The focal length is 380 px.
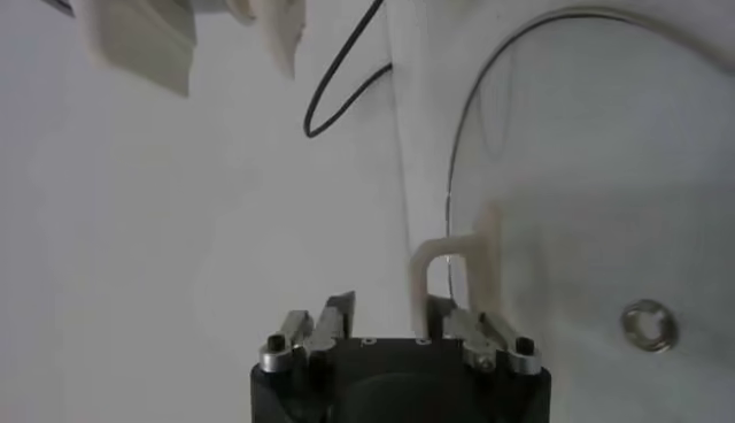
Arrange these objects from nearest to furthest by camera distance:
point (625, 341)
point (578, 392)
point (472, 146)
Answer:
1. point (625, 341)
2. point (578, 392)
3. point (472, 146)

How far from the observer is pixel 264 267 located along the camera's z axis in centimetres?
48.3

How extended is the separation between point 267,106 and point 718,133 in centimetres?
44.4

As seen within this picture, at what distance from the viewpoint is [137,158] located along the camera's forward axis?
457 mm

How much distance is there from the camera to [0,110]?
1.426 ft

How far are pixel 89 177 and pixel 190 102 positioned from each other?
0.151m

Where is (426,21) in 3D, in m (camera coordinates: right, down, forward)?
(0.050, -0.168, 0.329)

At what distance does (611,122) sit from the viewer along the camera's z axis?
0.445 feet

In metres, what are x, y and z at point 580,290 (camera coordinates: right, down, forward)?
(0.092, 0.034, 0.164)

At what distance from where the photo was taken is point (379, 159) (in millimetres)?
487

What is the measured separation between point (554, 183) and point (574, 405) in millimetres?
106

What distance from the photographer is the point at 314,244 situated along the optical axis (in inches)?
19.17

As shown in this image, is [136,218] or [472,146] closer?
[472,146]

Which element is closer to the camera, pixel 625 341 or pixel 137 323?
pixel 625 341

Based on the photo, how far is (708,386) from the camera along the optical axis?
0.377ft

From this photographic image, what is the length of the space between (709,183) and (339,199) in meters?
0.404

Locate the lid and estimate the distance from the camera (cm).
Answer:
(596, 172), 14.6 cm

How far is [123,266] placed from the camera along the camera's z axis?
1.521 feet
